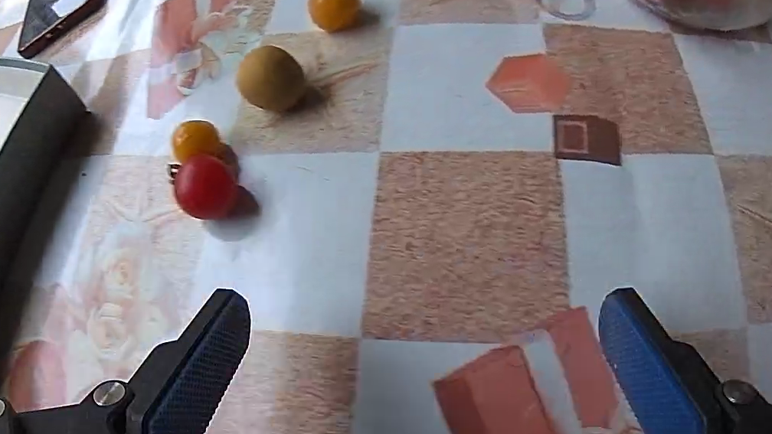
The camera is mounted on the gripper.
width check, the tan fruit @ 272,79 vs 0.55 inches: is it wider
yes
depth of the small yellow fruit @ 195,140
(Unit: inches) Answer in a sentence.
The small yellow fruit @ 195,140 lies at roughly 6.3 inches from the camera.
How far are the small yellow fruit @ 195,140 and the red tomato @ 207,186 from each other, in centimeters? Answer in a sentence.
The vector from the small yellow fruit @ 195,140 to the red tomato @ 207,186 has a length of 2.3 centimeters.
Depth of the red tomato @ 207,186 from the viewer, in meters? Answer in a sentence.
The depth of the red tomato @ 207,186 is 0.148 meters.
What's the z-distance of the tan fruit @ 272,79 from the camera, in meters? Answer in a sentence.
The distance between the lens and the tan fruit @ 272,79 is 0.168 meters.
